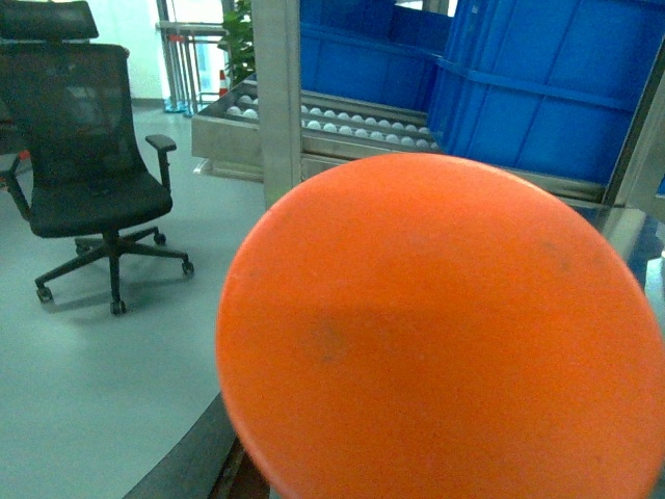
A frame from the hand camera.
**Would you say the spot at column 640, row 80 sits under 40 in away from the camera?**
yep

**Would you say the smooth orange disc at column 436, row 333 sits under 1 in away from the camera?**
nope

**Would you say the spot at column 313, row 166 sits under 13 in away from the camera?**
nope

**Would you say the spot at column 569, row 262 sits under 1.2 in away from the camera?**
nope

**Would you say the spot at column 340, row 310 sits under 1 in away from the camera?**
nope

